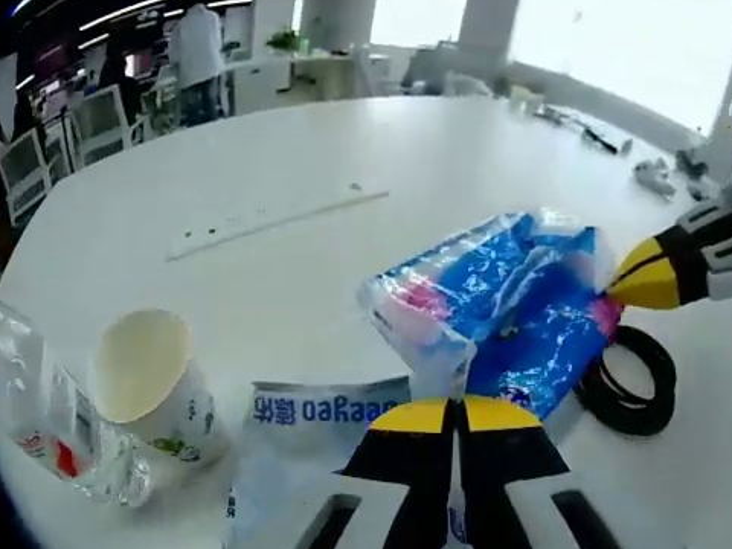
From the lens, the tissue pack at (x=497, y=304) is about 14.5 centimetres away.
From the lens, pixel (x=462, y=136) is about 64.8 centimetres away.
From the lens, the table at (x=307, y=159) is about 51.5 centimetres away.
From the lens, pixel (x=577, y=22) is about 141.5 centimetres away.
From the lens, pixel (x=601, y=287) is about 16.2 centimetres away.
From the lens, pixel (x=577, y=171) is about 54.9 centimetres away.
